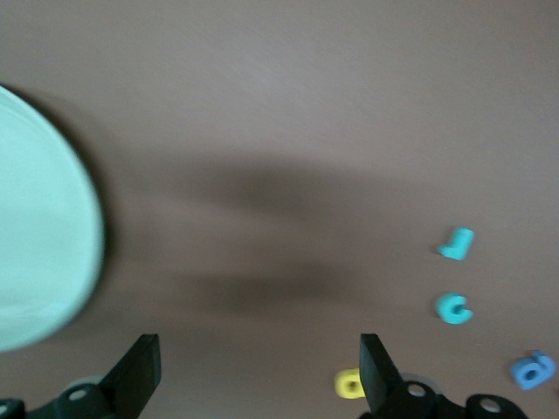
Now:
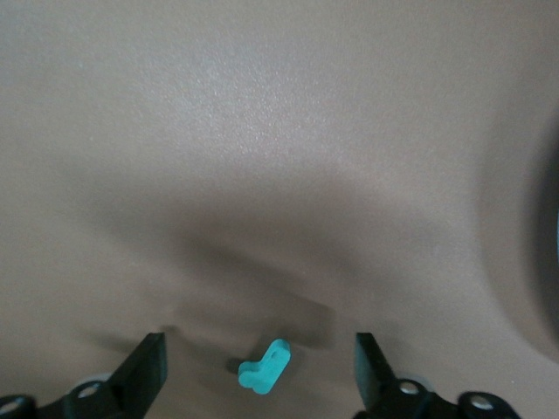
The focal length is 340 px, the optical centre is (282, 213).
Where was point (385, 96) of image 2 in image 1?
[511, 65]
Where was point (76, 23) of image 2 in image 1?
[325, 72]
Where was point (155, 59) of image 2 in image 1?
[373, 81]
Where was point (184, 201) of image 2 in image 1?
[401, 160]
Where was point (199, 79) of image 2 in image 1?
[399, 86]
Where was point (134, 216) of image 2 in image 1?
[374, 176]
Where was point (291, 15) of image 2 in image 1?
[447, 32]
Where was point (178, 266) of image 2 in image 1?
[403, 199]
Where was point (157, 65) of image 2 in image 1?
[374, 84]
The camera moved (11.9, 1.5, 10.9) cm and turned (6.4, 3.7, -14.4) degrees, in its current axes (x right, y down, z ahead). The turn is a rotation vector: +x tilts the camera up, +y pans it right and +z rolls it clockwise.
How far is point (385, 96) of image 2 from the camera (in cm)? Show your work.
In image 1: (511, 65)
Lens distortion: small
Without the rotation = (511, 65) rotated by (-6.4, -3.7, 14.4) degrees = (497, 166)
Parallax in x = 497 - 385 = 112 px
Pixels from centre = 497 - 282 = 215 px
Depth = (focal length * move right - pixels from centre * move ahead) / parallax = (340 * 11.9 - 215 * 10.9) / 112 = (4046 - 2343.5) / 112 = 1702.5 / 112 = 15.2 cm
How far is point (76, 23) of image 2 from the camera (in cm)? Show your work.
In image 1: (325, 72)
Lens distortion: small
Without the rotation = (325, 72) rotated by (-6.4, -3.7, 14.4) degrees = (329, 127)
Parallax in x = 329 - 76 = 253 px
Pixels from centre = 329 - 282 = 47 px
Depth = (focal length * move right - pixels from centre * move ahead) / parallax = (340 * 11.9 - 47 * 10.9) / 253 = (4046 - 512.3) / 253 = 3533.7 / 253 = 14.0 cm
